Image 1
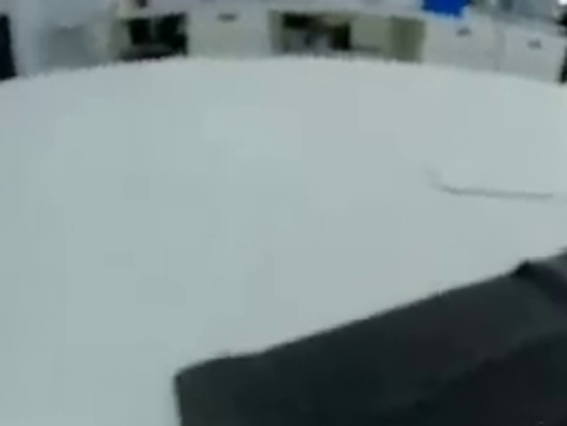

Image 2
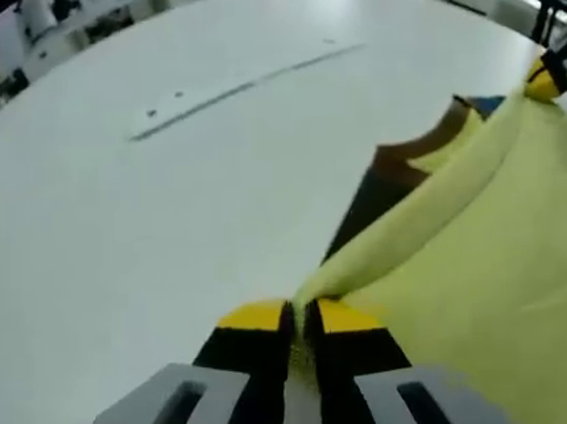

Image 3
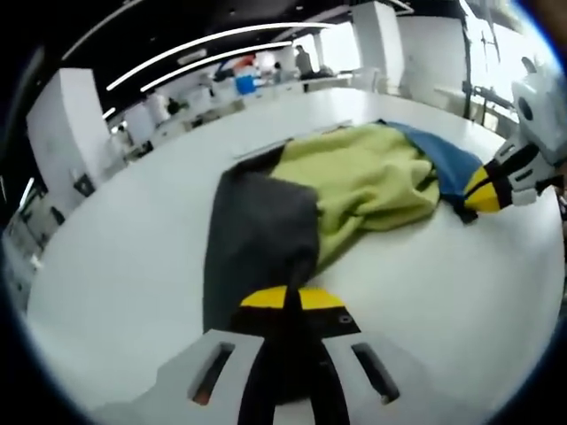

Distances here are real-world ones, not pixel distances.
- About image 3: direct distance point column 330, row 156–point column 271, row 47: 650.6 cm
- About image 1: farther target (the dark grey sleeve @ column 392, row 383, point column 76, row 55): point column 76, row 55
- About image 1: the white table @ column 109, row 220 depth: 41.3 cm
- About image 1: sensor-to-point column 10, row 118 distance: 74.3 cm
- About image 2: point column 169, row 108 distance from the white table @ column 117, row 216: 12.7 cm
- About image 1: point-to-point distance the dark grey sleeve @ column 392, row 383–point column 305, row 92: 57.5 cm
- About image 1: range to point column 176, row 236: 38.5 cm
